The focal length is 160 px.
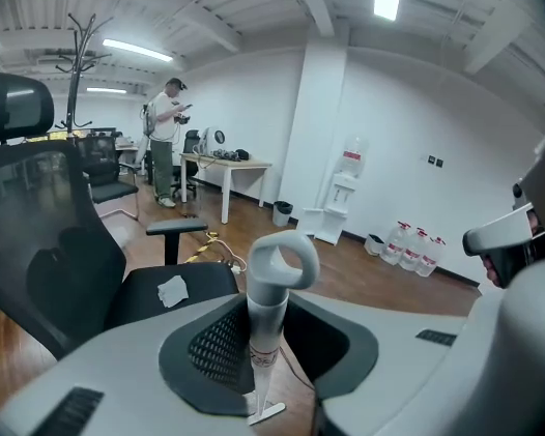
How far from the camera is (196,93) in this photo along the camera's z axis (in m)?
2.655

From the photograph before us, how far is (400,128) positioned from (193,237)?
2.870 m

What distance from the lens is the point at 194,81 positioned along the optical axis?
2577mm

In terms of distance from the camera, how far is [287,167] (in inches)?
85.43

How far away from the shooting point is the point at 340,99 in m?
1.638

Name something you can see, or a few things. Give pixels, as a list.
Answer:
- broom (283, 261)

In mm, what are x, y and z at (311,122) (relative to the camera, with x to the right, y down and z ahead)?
(519, -1255, 1843)

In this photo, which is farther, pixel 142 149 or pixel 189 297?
pixel 142 149

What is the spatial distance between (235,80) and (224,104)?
494 mm

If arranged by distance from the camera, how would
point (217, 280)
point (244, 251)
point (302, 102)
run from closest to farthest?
point (217, 280) → point (244, 251) → point (302, 102)

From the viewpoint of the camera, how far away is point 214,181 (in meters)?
3.201

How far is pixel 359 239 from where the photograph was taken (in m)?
2.223

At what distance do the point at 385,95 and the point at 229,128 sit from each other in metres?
2.567

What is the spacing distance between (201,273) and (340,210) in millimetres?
1683

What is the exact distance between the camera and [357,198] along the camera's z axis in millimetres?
2077

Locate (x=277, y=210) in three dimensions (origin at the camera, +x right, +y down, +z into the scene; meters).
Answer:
(0.064, -0.099, 2.131)

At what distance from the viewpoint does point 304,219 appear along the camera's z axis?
1.890 metres
